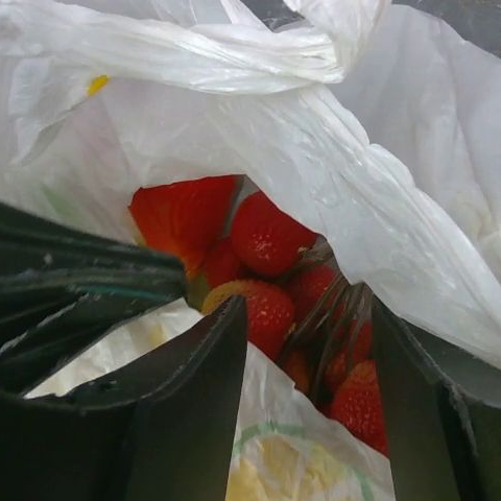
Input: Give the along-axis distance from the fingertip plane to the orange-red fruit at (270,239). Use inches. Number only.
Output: 1.7
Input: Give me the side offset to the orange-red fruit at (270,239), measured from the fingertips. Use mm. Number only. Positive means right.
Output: -17
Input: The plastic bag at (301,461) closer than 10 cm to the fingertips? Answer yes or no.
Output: yes
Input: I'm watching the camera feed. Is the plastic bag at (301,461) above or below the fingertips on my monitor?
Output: below
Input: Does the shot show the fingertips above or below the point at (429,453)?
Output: above
